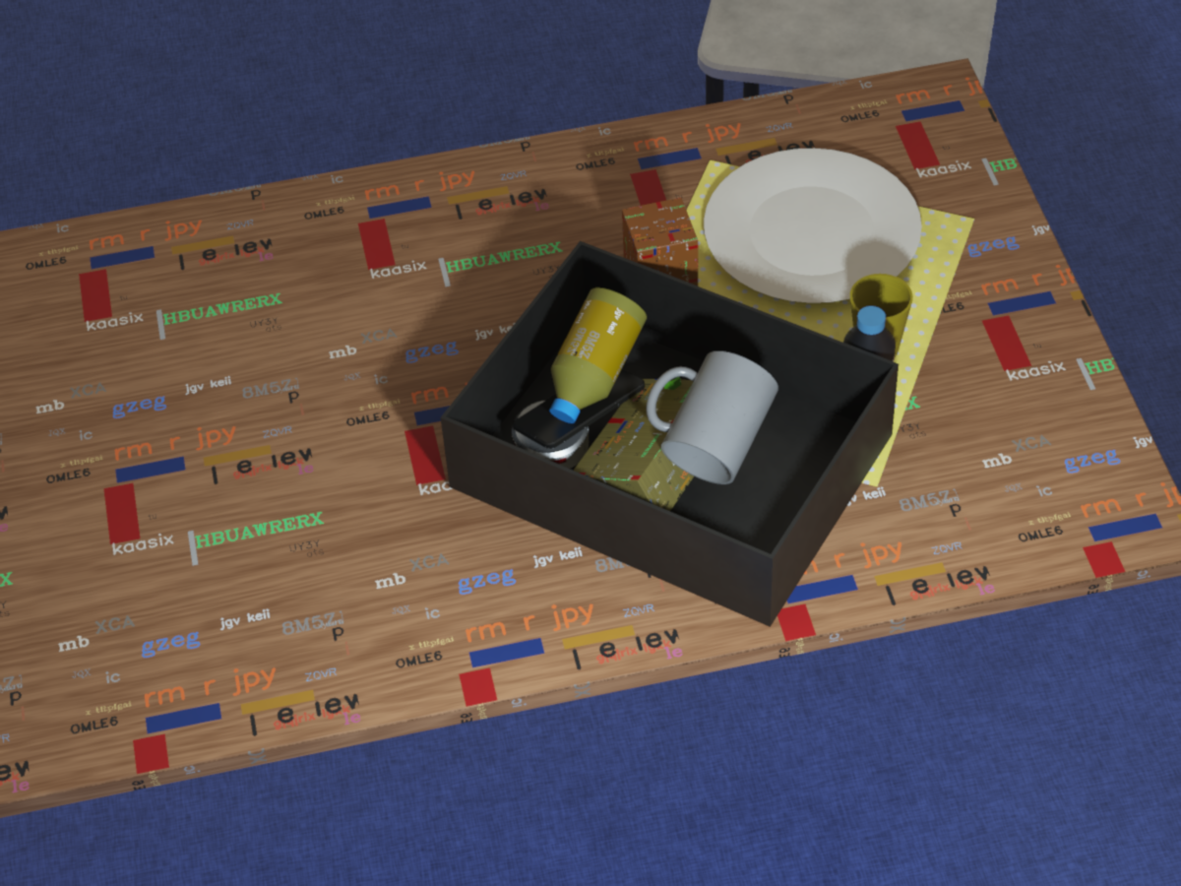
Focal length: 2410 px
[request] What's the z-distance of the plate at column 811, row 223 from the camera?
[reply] Looks like 2.92 meters.
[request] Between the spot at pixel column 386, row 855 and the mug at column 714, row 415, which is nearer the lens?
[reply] The nearer one is the mug at column 714, row 415.
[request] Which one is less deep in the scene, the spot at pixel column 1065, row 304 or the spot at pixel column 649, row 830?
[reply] Looks like the spot at pixel column 1065, row 304.
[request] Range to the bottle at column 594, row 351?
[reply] 2.61 meters, roughly.
